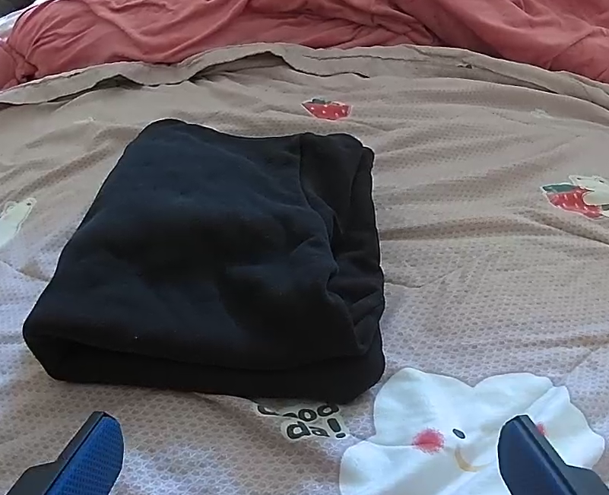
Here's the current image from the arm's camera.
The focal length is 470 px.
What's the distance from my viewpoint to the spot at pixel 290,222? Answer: Its depth is about 11.0 inches.
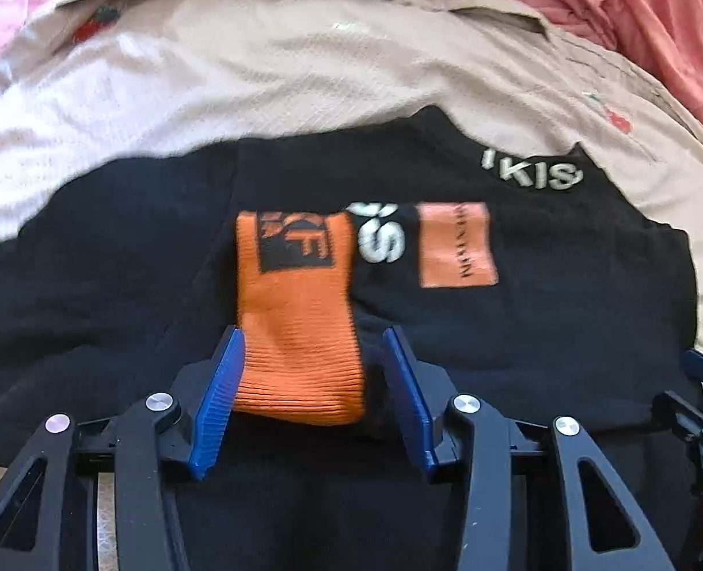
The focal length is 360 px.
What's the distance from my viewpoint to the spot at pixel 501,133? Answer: Its depth is about 9.2 inches.
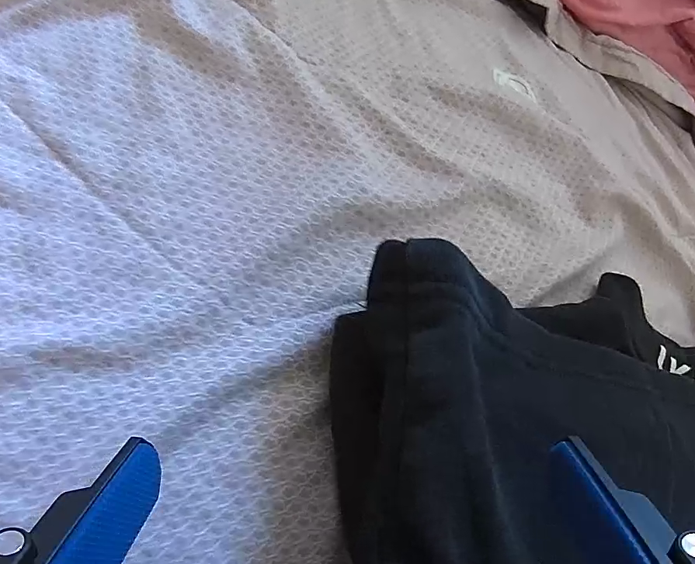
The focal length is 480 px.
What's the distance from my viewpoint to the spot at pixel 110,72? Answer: Its depth is about 6.0 inches.
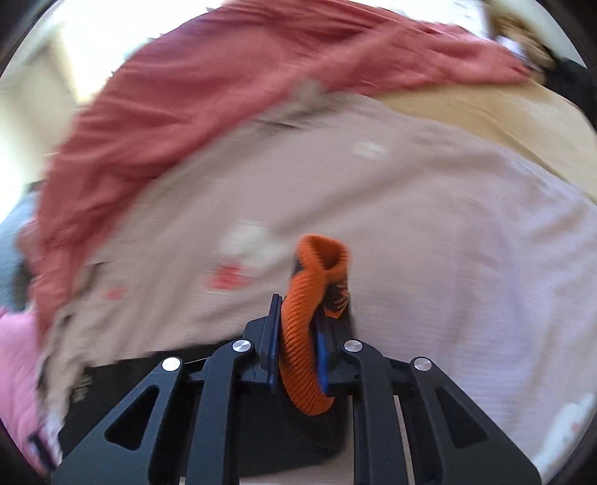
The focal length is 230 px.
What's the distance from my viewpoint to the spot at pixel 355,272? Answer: Its depth is about 7.4 inches.
